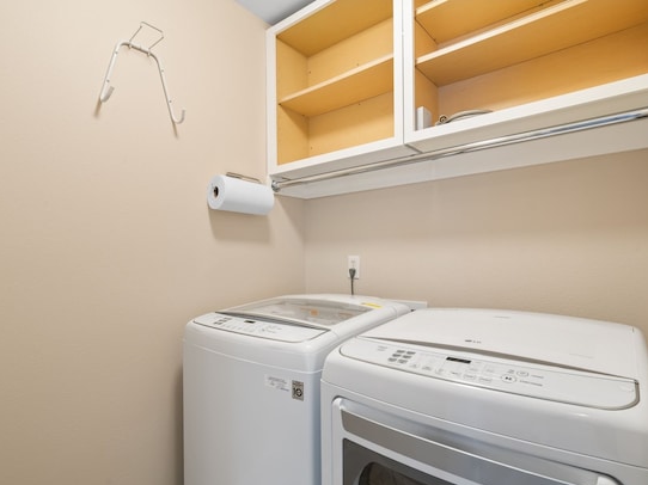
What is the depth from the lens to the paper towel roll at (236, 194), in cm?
140.3
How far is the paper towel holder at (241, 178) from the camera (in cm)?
156.3
